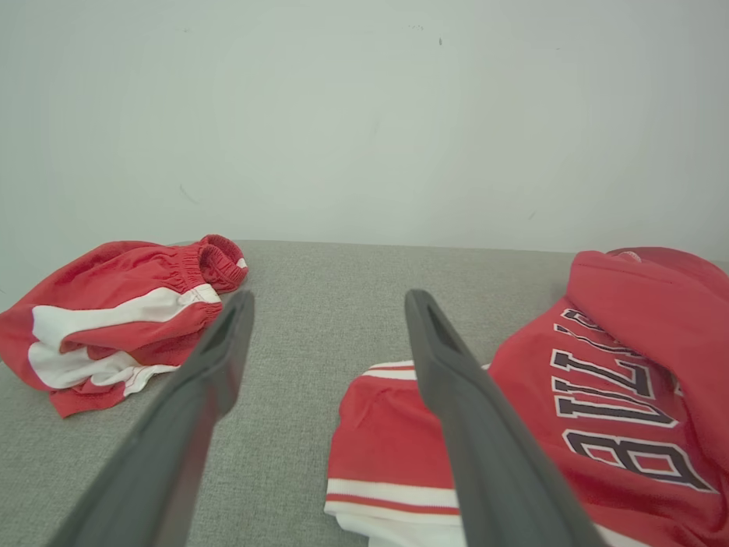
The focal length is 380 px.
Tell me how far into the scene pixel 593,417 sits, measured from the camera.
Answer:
Around 226 millimetres.
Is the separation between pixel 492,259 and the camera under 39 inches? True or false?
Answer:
True.
